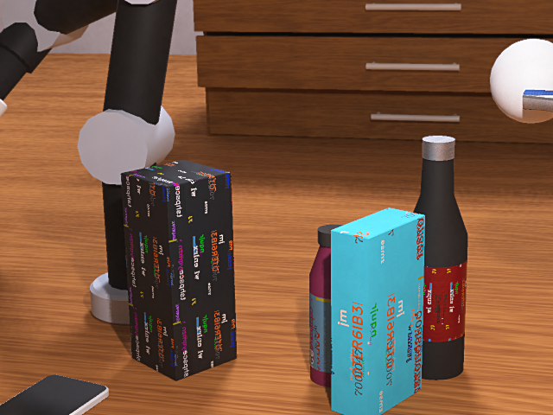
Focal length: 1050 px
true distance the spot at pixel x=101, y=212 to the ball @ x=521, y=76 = 0.92 metres
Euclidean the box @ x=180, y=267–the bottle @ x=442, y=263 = 0.25 metres
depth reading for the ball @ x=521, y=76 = 0.81 metres
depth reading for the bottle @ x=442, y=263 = 0.98 metres
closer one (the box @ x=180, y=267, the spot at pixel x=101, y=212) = the box @ x=180, y=267
